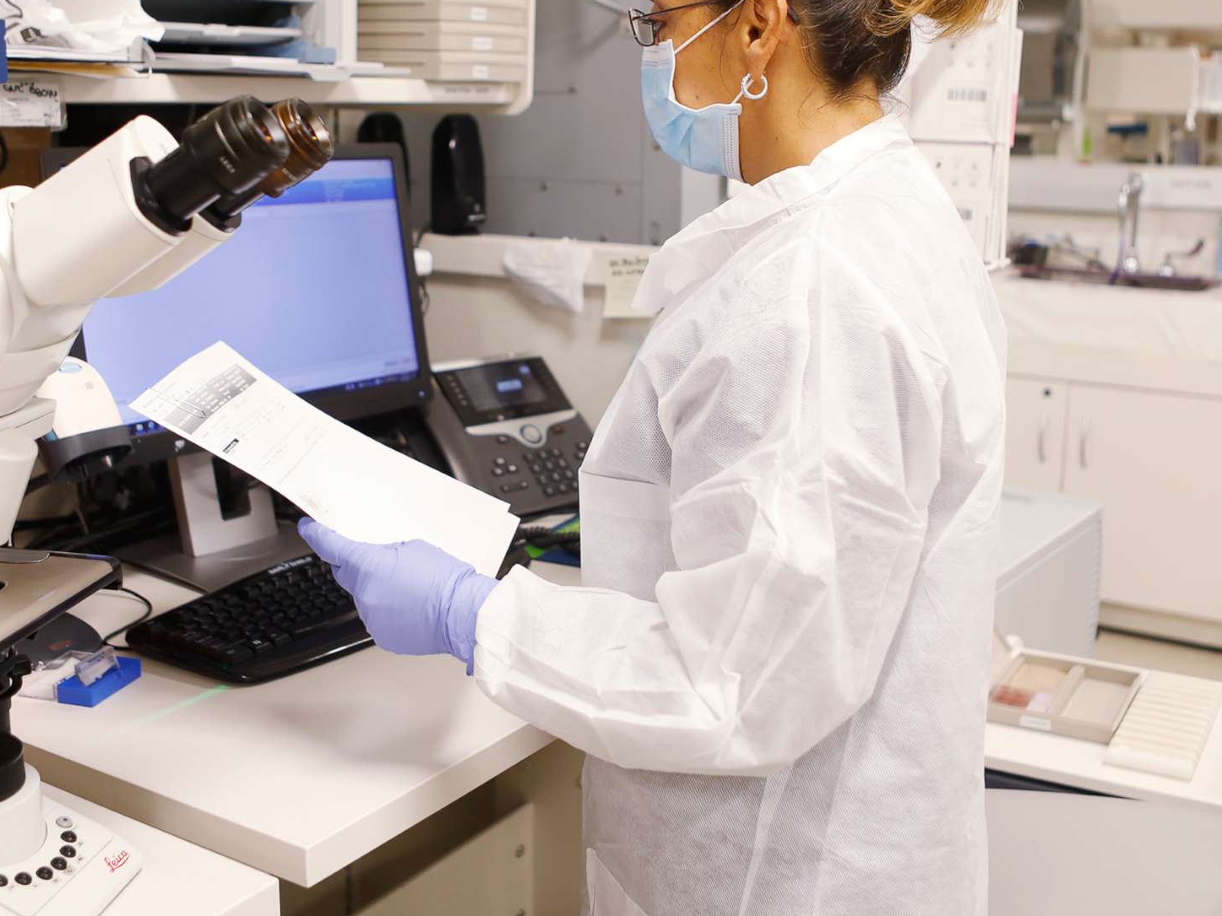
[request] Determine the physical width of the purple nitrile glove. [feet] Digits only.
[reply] 0.3
